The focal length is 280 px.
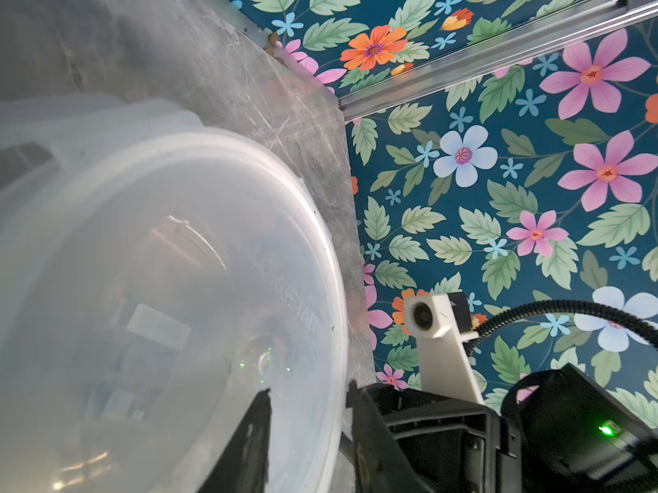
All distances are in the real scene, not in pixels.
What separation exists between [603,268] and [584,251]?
0.105 ft

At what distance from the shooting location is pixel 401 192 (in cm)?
51.0

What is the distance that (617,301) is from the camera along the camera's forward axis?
0.41 meters

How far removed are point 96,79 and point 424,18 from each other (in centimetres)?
36.6

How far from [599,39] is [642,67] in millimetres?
60

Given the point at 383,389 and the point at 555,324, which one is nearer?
the point at 383,389

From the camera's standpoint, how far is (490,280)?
1.549 feet

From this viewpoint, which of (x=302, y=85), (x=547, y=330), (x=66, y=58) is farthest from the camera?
(x=547, y=330)

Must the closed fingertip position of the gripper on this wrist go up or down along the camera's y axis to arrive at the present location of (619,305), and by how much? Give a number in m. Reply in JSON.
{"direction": "down", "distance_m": 0.028}

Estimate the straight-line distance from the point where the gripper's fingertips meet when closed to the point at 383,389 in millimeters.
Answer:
85

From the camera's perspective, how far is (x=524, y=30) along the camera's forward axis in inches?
15.54

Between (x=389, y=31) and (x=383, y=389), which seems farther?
(x=389, y=31)

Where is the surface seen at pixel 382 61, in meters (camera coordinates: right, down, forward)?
(0.077, -0.256, 0.412)

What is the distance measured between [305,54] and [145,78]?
0.832 feet

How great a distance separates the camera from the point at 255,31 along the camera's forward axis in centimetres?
27.6

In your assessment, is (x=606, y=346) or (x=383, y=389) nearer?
(x=383, y=389)

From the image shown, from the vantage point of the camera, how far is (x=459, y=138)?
18.20 inches

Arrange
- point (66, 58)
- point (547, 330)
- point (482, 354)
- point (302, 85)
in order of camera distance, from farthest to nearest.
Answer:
point (482, 354) > point (547, 330) > point (302, 85) > point (66, 58)

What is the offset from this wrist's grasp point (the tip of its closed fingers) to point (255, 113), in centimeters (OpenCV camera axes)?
(-6.7, -17.1, 16.8)

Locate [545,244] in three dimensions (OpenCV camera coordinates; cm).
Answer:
(32.8, -0.2, 43.6)

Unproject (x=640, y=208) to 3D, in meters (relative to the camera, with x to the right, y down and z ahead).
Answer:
(0.414, -0.048, 0.389)

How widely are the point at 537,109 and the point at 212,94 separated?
450 millimetres

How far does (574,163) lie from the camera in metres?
0.41

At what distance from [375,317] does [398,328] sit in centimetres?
4.8

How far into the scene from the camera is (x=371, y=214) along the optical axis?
1.752ft

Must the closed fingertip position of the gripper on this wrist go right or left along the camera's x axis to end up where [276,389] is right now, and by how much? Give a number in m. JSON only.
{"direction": "left", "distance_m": 0.043}

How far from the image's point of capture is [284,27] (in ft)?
1.02
